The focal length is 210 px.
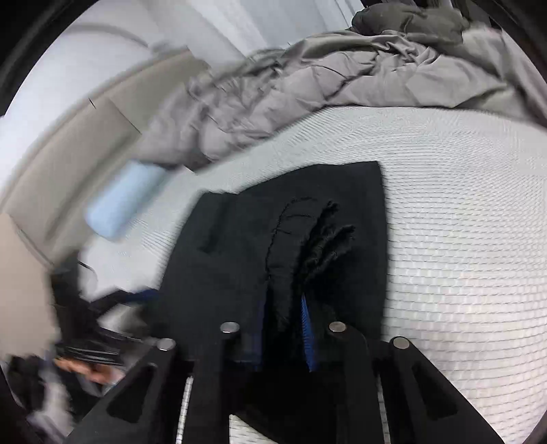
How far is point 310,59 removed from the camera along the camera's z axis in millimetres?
460

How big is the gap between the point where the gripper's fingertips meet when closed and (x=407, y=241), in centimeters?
12.9

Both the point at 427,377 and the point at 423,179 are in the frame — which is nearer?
the point at 427,377

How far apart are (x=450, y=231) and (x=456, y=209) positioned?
31 millimetres

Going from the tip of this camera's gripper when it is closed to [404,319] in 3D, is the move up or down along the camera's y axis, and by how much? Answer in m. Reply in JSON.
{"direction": "down", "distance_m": 0.031}

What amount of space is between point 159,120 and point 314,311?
31.80 inches

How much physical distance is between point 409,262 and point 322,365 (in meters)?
0.14

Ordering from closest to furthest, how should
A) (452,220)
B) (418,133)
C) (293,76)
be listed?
(452,220) → (418,133) → (293,76)

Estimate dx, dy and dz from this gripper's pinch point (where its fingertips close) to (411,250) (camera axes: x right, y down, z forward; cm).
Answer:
(12.0, -2.0, 3.4)

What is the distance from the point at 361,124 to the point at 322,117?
0.413 ft

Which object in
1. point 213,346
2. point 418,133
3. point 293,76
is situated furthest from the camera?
point 293,76

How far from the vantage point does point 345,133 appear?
1.166 feet

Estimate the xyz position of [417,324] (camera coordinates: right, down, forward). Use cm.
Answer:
(10.6, 7.0, 12.2)

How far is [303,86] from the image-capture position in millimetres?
450

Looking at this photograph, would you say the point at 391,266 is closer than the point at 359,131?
Yes

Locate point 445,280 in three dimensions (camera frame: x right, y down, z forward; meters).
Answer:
(0.138, 0.040, 0.130)

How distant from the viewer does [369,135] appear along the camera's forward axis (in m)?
0.32

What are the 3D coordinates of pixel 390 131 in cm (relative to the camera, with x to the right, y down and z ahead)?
(19.5, -17.5, 29.8)

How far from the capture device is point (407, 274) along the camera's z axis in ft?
0.50

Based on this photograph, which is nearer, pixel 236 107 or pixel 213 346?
pixel 213 346

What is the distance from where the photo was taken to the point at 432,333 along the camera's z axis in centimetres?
11.1

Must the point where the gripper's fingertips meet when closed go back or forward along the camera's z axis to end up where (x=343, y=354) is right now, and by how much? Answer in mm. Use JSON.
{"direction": "back", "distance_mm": 66}

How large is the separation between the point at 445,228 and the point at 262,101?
1.798 ft

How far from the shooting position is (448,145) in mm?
215

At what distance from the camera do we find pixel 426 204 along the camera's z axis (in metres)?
0.18

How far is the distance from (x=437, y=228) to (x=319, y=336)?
0.557 ft

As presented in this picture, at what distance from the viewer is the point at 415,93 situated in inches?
11.61
